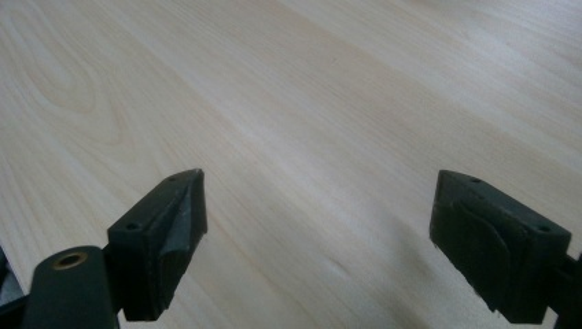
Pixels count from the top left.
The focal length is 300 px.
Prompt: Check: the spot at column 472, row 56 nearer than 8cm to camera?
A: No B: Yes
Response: A

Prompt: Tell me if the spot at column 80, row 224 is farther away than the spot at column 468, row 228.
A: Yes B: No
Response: A

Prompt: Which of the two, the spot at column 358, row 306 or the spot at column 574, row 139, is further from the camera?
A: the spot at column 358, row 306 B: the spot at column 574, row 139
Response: B

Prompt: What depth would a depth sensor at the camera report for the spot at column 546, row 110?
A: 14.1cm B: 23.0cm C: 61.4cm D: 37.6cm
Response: A

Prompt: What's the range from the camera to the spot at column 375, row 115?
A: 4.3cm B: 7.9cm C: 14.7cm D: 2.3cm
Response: C

